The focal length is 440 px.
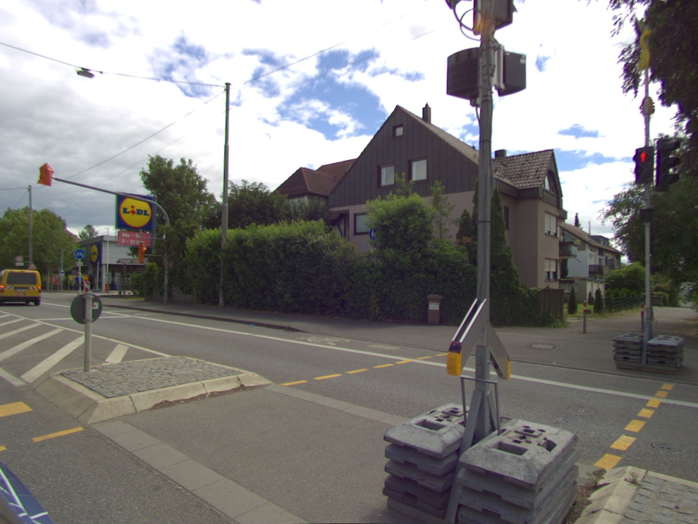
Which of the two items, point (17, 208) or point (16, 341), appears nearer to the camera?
point (16, 341)

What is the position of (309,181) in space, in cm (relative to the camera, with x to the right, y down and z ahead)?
(-290, -571, 3184)

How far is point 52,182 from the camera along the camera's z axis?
19.7 meters

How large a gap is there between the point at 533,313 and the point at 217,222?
57.1ft

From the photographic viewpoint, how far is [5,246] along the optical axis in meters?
50.2

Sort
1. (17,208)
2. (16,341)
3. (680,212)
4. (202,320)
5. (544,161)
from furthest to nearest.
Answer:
1. (17,208)
2. (544,161)
3. (202,320)
4. (680,212)
5. (16,341)

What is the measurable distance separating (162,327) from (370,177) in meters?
17.5

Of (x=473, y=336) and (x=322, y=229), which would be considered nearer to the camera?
(x=473, y=336)

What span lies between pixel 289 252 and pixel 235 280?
3.80m

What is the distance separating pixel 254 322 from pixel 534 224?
1797 cm

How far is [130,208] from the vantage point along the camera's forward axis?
3086cm

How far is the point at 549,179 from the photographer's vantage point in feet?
90.4

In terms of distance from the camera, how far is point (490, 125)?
2.78 meters

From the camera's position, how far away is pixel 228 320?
1536 centimetres

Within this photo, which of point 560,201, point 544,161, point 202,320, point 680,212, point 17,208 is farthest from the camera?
point 17,208

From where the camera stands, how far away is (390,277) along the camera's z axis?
46.0ft

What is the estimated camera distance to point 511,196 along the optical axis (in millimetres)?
25279

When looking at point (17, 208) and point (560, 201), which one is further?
point (17, 208)

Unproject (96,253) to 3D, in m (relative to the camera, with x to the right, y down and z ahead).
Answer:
(-31.87, -1.02, 55.01)

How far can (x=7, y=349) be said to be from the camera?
8.22m

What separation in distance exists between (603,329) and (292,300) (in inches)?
417

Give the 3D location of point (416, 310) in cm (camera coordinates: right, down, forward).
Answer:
(217, 151, 1393)

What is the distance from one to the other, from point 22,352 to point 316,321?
306 inches
